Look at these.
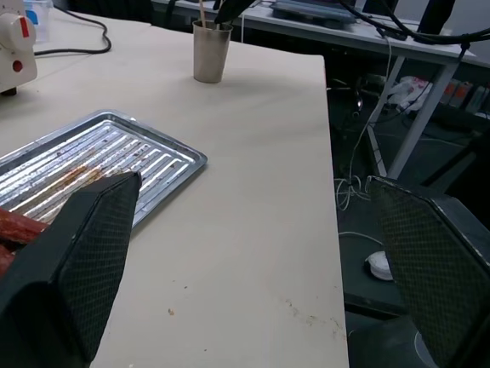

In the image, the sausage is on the left.
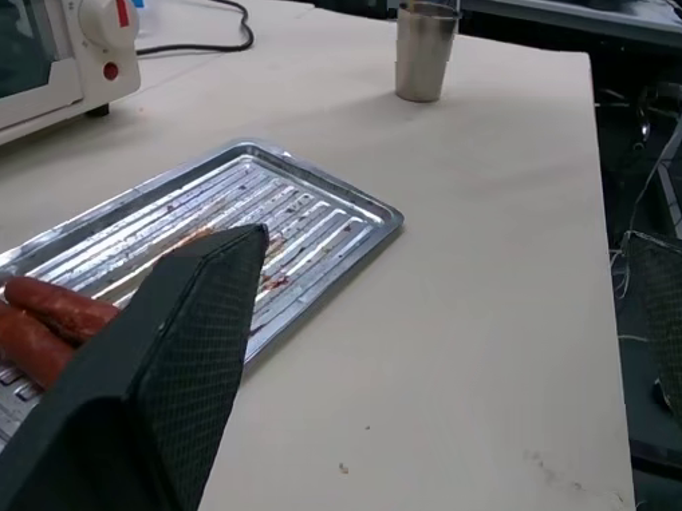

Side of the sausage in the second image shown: left.
